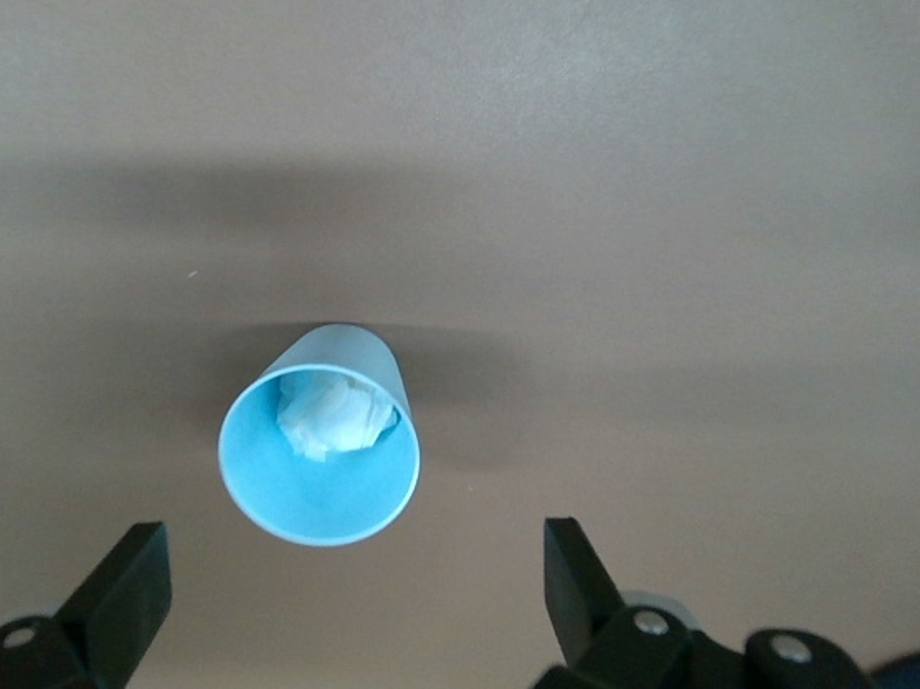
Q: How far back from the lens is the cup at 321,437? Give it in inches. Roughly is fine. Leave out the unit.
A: 12
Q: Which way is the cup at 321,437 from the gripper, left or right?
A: left
